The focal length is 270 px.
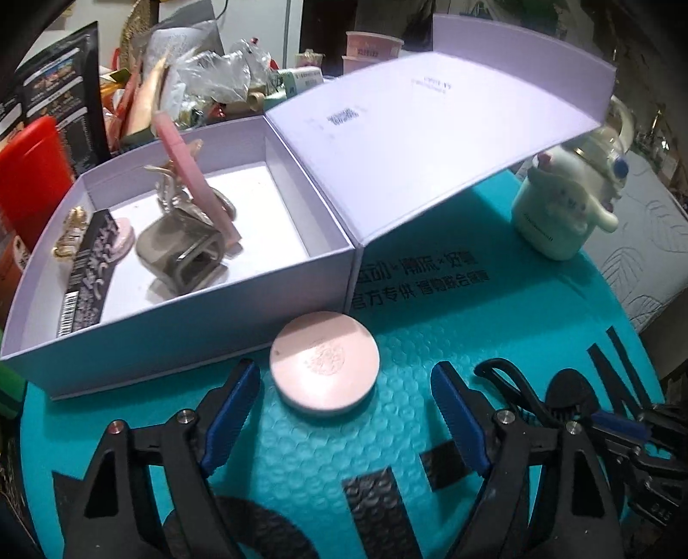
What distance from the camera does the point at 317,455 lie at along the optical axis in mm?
105

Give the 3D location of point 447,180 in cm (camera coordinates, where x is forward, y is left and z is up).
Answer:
(10.6, -4.8, 5.0)

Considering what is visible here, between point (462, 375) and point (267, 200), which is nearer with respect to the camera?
point (462, 375)

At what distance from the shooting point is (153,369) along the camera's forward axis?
0.108 meters

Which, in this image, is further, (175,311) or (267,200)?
(267,200)

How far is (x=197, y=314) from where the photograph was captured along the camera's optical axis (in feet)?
0.309

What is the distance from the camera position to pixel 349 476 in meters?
0.099

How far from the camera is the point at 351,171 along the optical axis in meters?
0.127

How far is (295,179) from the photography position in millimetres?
165

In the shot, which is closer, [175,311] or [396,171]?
[175,311]

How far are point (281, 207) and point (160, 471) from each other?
206 mm

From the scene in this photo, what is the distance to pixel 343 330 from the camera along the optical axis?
11.9 cm

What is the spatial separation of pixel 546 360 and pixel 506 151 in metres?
0.143

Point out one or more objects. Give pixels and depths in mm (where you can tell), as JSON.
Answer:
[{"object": "barcode", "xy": [86, 284]}, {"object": "teal bubble-wrap mailer", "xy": [387, 452], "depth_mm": 108}, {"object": "open lilac cardboard box", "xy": [181, 327], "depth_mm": 95}]

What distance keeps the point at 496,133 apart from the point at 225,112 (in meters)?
0.431

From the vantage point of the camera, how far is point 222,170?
0.805ft

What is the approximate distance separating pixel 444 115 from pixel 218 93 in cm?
31.1

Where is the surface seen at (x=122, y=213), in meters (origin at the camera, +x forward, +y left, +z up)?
(0.195, 0.228, 0.081)
